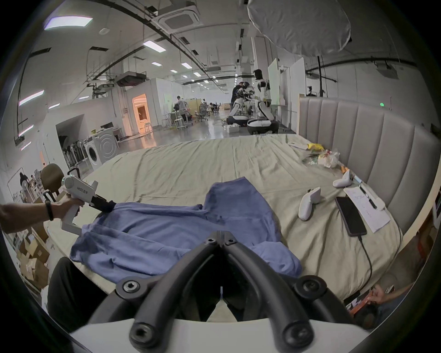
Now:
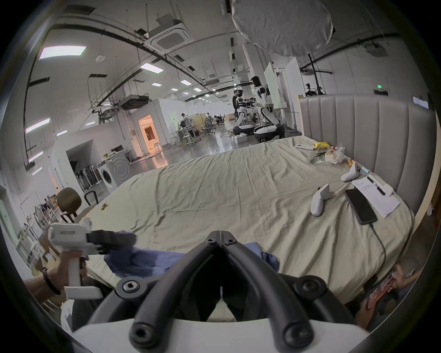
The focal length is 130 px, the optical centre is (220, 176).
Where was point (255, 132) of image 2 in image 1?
[248, 124]
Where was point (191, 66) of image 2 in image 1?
[195, 50]
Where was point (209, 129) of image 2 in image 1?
[202, 115]
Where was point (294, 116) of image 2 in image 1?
[291, 115]
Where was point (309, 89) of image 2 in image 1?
[310, 92]
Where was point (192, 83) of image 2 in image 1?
[193, 67]
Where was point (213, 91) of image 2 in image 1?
[213, 78]
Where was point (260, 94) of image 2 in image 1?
[260, 88]
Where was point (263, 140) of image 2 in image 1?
[255, 133]
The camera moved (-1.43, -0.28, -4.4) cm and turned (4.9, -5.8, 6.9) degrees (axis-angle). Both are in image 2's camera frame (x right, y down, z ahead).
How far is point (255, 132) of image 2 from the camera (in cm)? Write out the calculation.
In image 1: (248, 124)
Lens distortion: small
Without the rotation = (248, 124) rotated by (-4.9, 5.8, -6.9) degrees = (255, 132)
Shift in x = 255 − 255 = 0 px, too small to triangulate
Depth by eye ≈ 289.4 cm
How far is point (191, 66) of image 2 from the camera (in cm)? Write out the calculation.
In image 1: (195, 50)
Lens distortion: too large to triangulate
Depth by eye ≈ 594.2 cm
